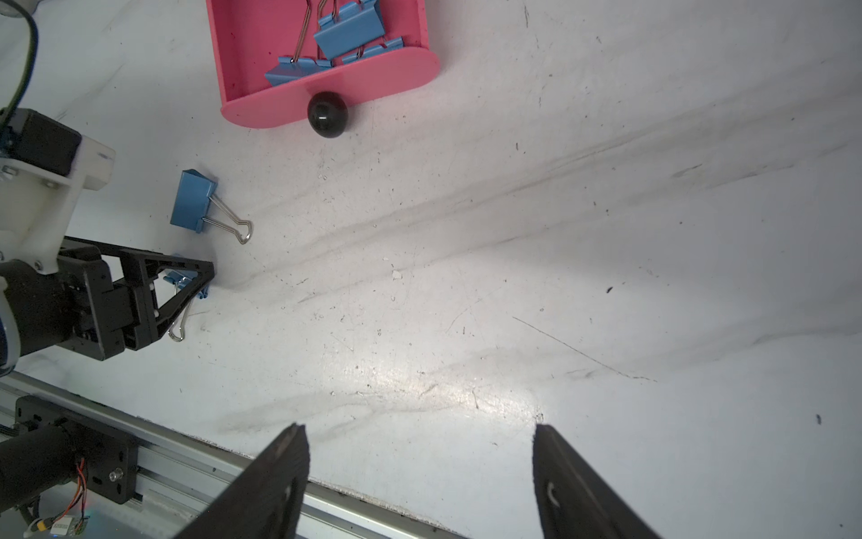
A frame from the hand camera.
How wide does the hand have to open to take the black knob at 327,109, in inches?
1.1 inches
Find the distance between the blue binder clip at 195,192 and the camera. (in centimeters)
27.9 centimeters
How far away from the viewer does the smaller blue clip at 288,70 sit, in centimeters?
24.6 centimeters
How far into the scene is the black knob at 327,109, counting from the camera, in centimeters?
22.3 centimeters
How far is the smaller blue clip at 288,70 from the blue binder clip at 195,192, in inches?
5.3 inches
